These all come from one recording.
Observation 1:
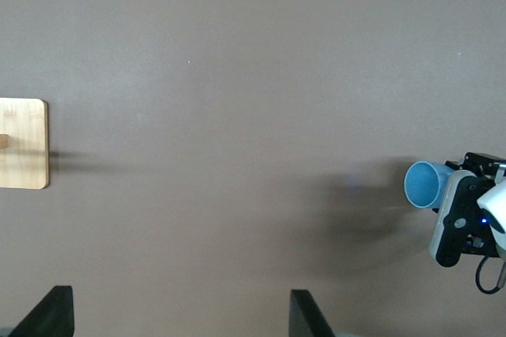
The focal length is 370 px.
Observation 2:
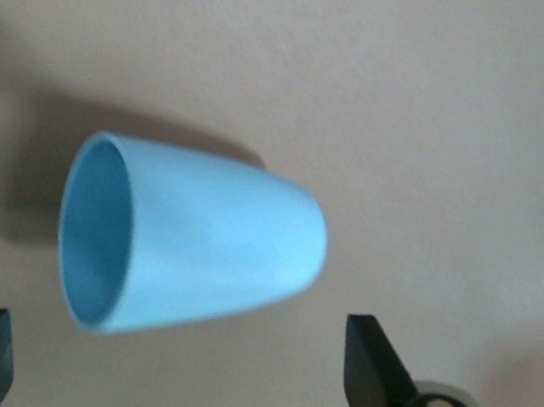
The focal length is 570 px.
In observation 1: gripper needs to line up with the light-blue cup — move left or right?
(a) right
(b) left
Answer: a
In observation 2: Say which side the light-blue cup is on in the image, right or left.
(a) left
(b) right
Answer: a
